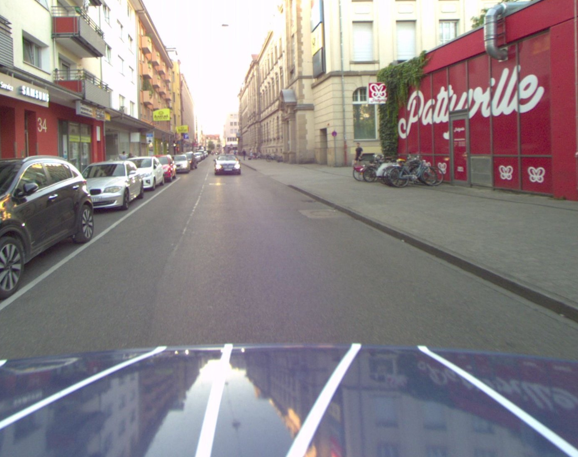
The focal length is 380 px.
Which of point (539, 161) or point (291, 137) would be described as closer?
point (539, 161)

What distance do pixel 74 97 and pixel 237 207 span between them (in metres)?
9.17

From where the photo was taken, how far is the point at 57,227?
5.36 m

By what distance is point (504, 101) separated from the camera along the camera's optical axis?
37.8 feet

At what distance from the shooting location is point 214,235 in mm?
7631

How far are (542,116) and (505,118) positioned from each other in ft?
4.16

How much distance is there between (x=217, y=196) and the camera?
13.8 m

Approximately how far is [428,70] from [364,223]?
30.2 feet

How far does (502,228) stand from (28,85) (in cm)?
1362

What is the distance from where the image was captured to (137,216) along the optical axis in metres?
9.87

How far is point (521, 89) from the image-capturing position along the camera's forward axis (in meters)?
10.8

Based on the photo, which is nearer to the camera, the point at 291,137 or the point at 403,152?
the point at 403,152

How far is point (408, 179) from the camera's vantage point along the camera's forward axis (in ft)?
46.9

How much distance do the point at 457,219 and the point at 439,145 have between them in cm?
709

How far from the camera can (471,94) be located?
1273 cm

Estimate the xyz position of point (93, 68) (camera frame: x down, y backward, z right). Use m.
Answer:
(-9.18, -19.38, -11.54)

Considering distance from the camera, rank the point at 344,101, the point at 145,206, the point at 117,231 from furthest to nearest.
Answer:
the point at 344,101 > the point at 145,206 > the point at 117,231

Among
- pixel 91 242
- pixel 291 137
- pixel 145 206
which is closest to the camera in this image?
pixel 91 242

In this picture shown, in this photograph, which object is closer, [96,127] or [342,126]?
[96,127]

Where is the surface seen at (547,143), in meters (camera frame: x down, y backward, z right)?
(-2.24, -10.45, 6.35)

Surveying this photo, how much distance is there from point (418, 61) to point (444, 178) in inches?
189

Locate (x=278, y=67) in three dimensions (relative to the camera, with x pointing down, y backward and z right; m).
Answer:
(-20.37, -45.60, -1.45)

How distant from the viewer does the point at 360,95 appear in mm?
29245
